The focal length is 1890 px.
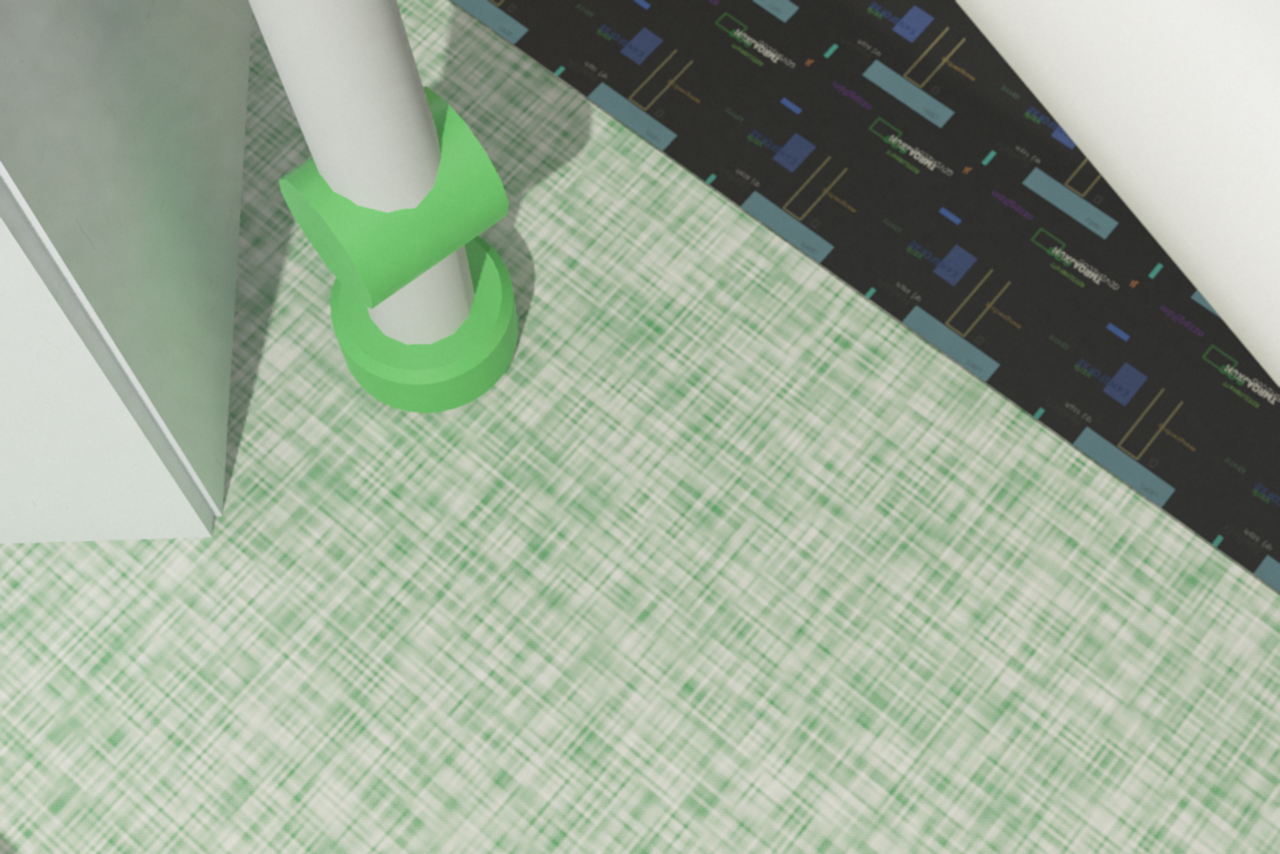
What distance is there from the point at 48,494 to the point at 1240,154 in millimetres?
545

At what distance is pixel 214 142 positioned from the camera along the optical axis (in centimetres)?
72.0

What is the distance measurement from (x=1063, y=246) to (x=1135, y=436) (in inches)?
6.36

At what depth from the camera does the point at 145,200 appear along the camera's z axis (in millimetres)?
615

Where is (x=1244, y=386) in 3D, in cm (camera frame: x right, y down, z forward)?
(44.6, -3.0, 139.1)

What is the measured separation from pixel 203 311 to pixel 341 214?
108 mm

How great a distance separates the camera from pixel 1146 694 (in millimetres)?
683

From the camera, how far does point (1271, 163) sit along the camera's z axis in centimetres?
19.3

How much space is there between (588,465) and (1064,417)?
2.433 feet

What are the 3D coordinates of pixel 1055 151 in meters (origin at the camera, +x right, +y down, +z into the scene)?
(0.324, -0.215, 1.470)

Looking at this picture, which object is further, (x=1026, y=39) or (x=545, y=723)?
(x=545, y=723)

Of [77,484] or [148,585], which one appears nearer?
[77,484]

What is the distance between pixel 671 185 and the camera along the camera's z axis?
2.516 feet

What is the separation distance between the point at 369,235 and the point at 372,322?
3.80 inches

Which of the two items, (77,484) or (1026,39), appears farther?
(77,484)

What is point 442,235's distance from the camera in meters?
0.63

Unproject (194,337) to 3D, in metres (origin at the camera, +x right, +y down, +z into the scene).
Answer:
(-0.160, -0.032, 0.677)

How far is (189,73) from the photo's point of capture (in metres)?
0.68

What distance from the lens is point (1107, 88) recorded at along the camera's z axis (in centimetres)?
20.2

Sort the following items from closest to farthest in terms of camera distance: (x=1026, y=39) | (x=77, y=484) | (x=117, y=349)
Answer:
(x=1026, y=39) < (x=117, y=349) < (x=77, y=484)

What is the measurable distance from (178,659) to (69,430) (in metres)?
0.12

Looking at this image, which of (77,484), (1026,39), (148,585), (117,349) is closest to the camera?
(1026,39)

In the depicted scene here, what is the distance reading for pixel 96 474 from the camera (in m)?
0.65
